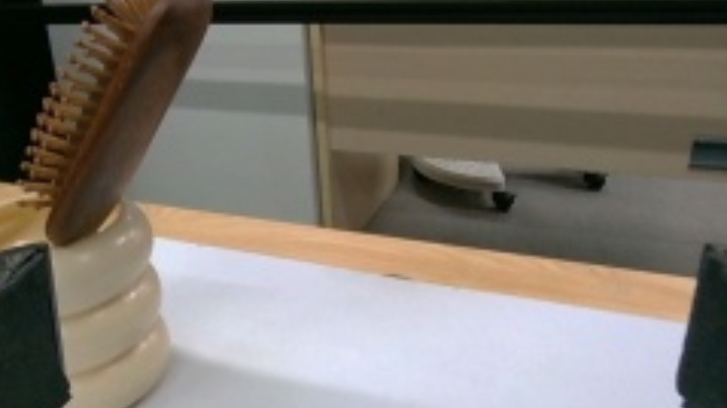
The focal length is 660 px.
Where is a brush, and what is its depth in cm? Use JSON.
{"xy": [120, 80], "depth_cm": 25.2}
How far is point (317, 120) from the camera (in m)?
1.572
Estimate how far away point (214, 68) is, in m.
1.591
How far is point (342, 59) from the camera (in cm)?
149.3
